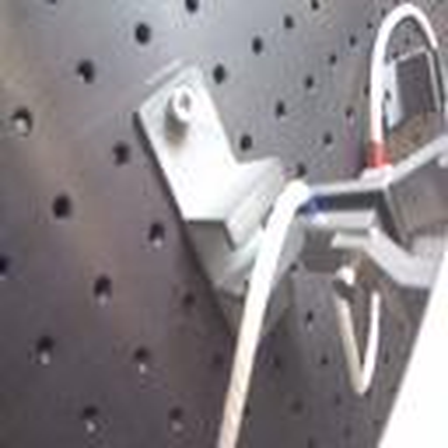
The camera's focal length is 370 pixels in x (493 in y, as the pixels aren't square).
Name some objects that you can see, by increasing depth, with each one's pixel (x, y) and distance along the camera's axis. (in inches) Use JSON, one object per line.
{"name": "silver metal bracket", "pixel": [222, 201], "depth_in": 4.9}
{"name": "metal bolt", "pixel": [183, 106], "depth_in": 5.1}
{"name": "silver metal bracket", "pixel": [414, 85], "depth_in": 8.6}
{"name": "white tube", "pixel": [418, 15], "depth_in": 10.0}

